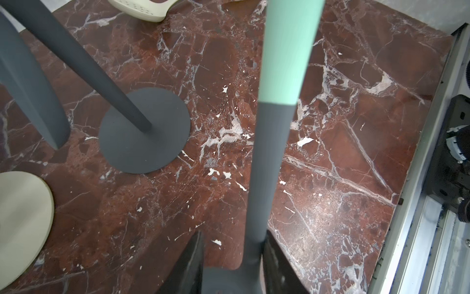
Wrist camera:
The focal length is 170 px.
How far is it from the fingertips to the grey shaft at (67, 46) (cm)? 18.2cm.
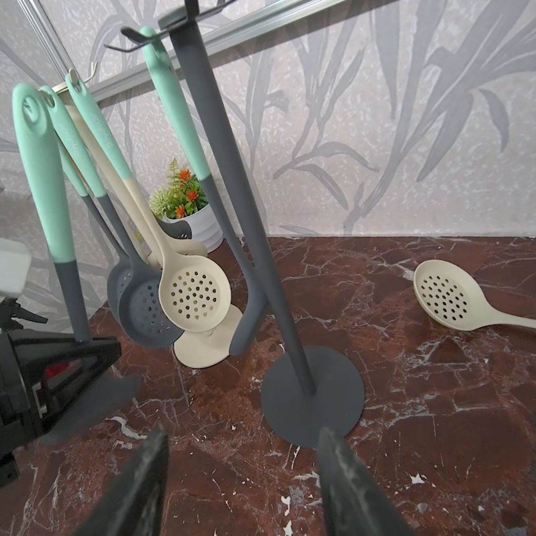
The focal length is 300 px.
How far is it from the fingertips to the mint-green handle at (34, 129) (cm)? 19.5cm.
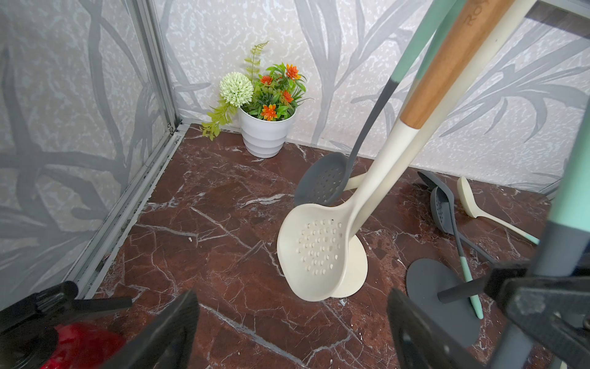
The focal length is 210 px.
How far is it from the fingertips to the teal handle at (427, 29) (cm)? 17.8cm.
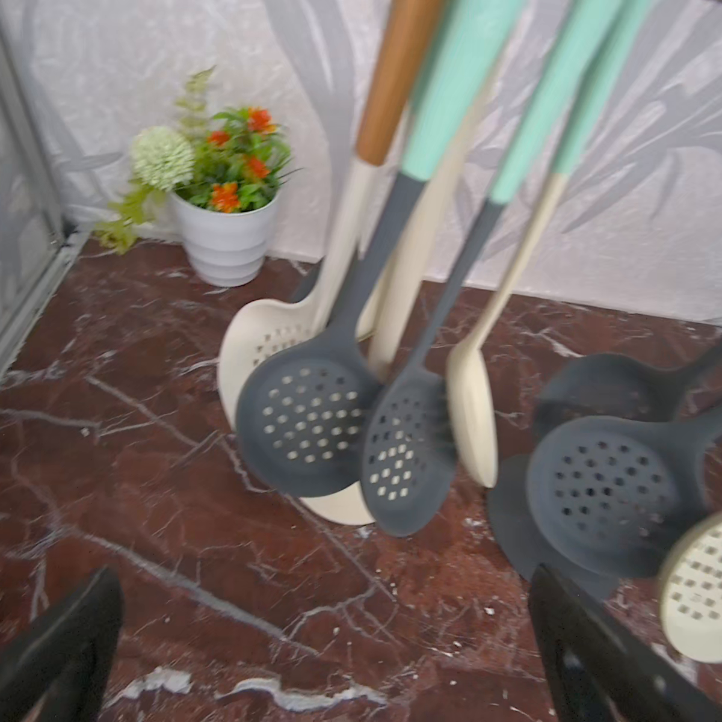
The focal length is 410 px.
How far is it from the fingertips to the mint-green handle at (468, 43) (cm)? 15.5cm.
